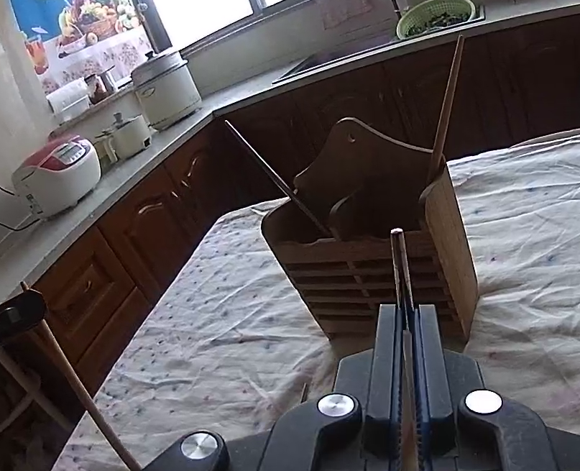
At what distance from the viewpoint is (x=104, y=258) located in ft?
4.02

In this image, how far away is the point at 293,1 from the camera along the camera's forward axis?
205.0 centimetres

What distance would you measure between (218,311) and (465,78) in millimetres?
1120

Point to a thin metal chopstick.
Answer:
(401, 277)

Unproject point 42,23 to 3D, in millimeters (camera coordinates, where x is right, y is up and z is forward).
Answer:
(-1264, 943, 1713)

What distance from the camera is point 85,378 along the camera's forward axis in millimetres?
1091

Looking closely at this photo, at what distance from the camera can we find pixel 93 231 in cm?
120.1

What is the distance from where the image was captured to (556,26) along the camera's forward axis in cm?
103.5

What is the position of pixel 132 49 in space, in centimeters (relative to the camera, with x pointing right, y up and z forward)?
(-94.4, 100.4, 224.9)

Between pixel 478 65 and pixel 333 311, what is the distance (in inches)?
45.34

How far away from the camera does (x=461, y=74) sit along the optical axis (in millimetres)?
1256

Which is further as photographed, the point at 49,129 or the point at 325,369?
the point at 49,129

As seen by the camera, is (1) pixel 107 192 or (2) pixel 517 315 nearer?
(2) pixel 517 315

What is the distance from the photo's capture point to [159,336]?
0.57 metres

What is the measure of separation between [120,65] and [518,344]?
2.38m

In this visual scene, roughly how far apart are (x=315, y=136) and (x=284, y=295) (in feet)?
3.81

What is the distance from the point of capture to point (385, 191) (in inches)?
13.89

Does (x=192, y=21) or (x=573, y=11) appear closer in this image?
(x=573, y=11)
